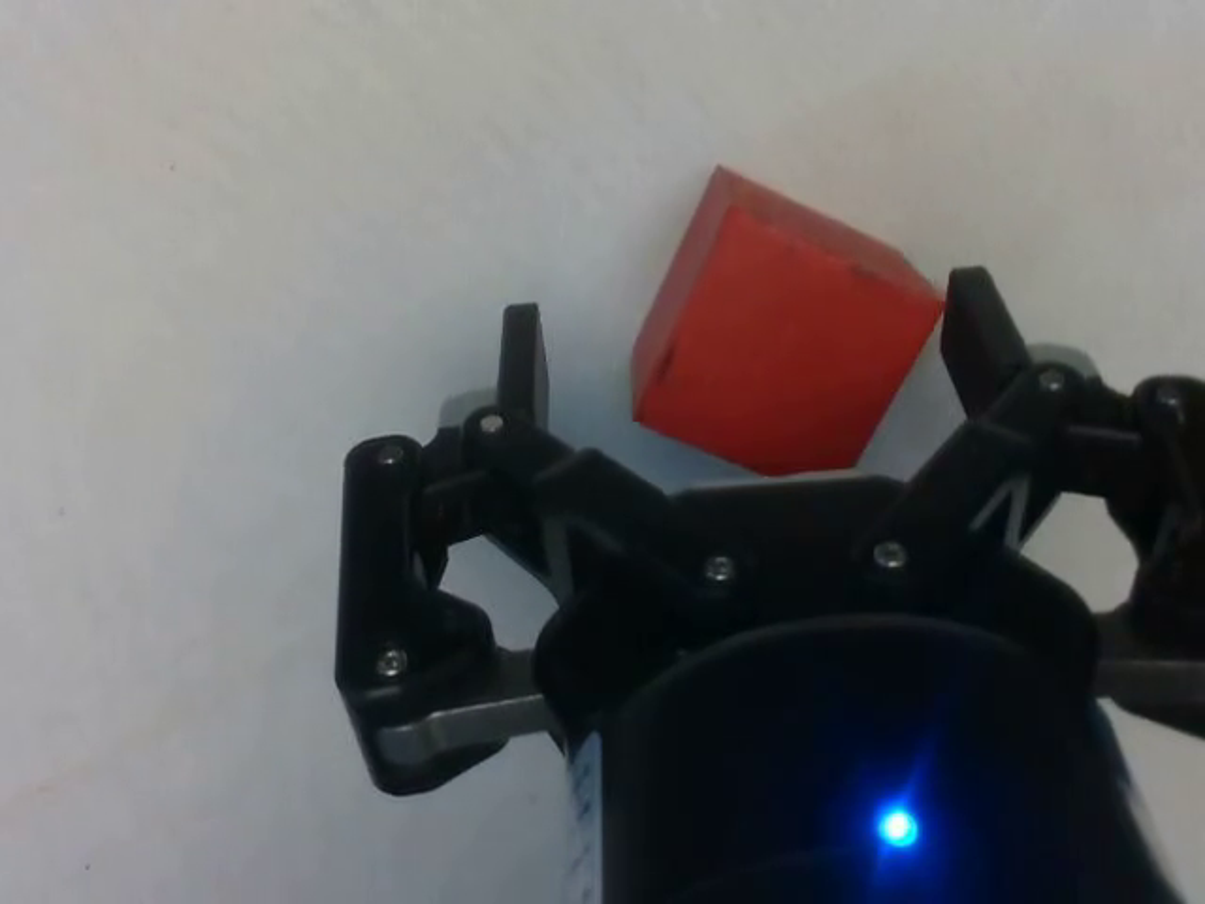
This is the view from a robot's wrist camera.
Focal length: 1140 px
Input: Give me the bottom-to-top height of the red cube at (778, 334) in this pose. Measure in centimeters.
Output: 6.0
